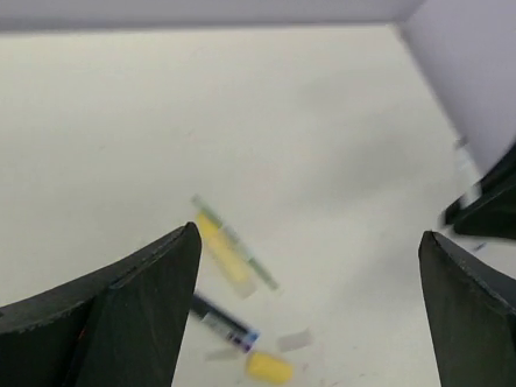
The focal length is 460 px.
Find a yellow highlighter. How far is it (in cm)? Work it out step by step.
Location: (232, 266)
Opposite edges: (197, 216), (252, 293)
Apparent size = sqrt((252 - 197)^2 + (293 - 216)^2) = 95 px
True size ≈ 10.4 cm
Distance from the camera = focal length * true size / apparent size = 460 * 10.4 / 95 = 50.4 cm
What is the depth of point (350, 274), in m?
0.583
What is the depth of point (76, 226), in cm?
42.9
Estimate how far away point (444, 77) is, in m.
0.898
